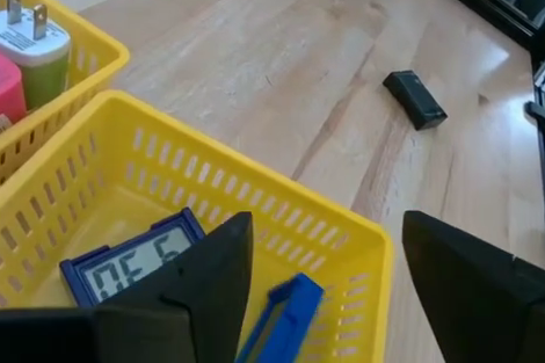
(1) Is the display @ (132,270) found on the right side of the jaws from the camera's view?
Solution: no
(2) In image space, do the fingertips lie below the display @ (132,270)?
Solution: no
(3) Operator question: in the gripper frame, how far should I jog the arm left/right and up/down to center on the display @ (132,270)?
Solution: left 83 mm and down 51 mm
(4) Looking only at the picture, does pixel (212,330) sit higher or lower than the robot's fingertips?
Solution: lower
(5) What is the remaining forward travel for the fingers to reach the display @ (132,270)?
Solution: 46 mm
